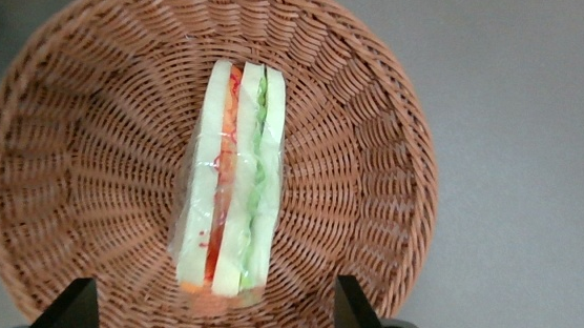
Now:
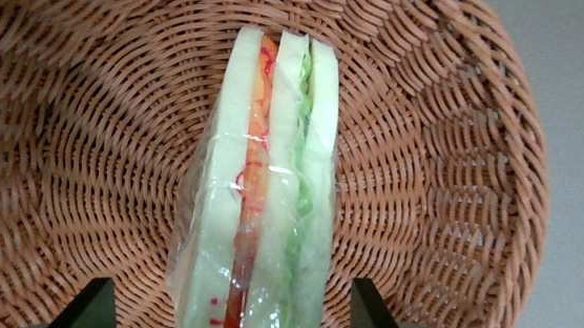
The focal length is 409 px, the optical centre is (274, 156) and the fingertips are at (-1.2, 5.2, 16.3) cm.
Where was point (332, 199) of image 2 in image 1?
[280, 173]
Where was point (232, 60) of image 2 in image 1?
[210, 84]
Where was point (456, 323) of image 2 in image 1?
[383, 269]
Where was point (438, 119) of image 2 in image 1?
[363, 120]
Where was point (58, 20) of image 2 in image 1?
[86, 60]
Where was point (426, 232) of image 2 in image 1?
[363, 207]
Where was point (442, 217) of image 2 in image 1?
[372, 193]
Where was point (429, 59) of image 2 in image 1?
[350, 78]
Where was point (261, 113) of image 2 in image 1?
[230, 118]
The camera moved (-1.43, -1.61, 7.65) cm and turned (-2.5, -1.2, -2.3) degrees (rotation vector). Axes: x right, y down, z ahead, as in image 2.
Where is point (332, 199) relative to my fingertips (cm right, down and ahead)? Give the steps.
Match in image 1: (280, 173)
Lens distortion: small
Without the rotation = (280, 173) rotated by (2.5, 1.2, 2.3) degrees = (288, 156)
Shift in x = 288 - 332 = -44 px
Pixels from centre = 288 - 274 = 14 px
Depth = (focal length * move right - pixels from centre * move ahead) / shift = (409 * (-1.43) - 14 * 7.65) / (-44) = (-584.87 - 107.1) / (-44) = -691.97 / (-44) = 15.7 cm
Right of the camera = (x - centre x) * depth / focal length = (332 - 274) * 15.7 / 409 = 2.2 cm
Down from the camera = (y - centre y) * depth / focal length = (199 - 156) * 15.7 / 409 = 1.7 cm
From the fingertips = (right, down, depth) - fingertips = (2.2, 1.7, 15.7) - (-1.2, 5.2, 16.3) = (3.4, -3.5, -0.6) cm
Would closing now pinch that exact spot? no
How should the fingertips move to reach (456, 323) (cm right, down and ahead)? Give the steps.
Match in image 1: (383, 269)
Lens distortion: small
Without the rotation = (383, 269) rotated by (2.5, 1.2, 2.3) degrees = (387, 255)
Shift in x = 387 - 456 = -69 px
Pixels from centre = 387 - 274 = 113 px
Depth = (focal length * move right - pixels from centre * move ahead) / shift = (409 * (-1.43) - 113 * 7.65) / (-69) = (-584.87 - 864.45) / (-69) = -1449.32 / (-69) = 21.0 cm
Right of the camera ~ 9.5 cm
Down from the camera ~ 8.6 cm
From the fingertips = (right, down, depth) - fingertips = (9.5, 8.6, 21.0) - (-1.2, 5.2, 16.3) = (10.7, 3.4, 4.7) cm
Would closing now pinch that exact spot? no
